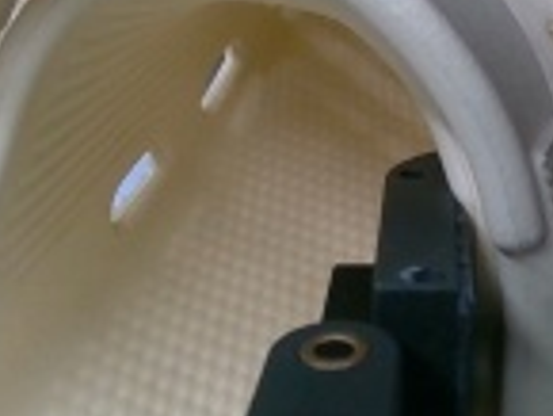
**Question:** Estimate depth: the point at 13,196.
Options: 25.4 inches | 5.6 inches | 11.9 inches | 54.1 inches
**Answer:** 5.6 inches

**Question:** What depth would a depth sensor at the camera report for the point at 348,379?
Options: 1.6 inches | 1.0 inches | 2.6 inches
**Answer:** 2.6 inches

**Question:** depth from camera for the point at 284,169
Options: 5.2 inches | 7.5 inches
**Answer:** 7.5 inches

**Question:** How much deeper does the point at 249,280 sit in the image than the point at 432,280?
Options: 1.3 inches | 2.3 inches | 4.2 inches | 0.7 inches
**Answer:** 4.2 inches

